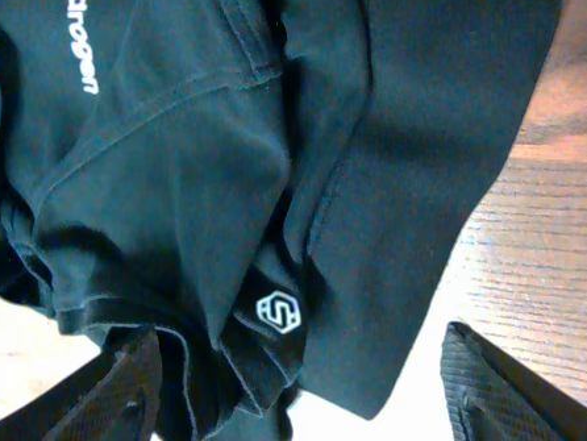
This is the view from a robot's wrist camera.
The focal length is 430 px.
(1) Is the small white logo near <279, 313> wider than a width of 30 mm? (yes/no)
Solution: no
(2) Down or up: in the picture, where is the small white logo compared with the gathered black fabric near <194, 155>?
Solution: down
(3) hey, quick one: which side does the gathered black fabric near <194, 155> need to scoot toward to be centred horizontally in the picture?
Solution: right
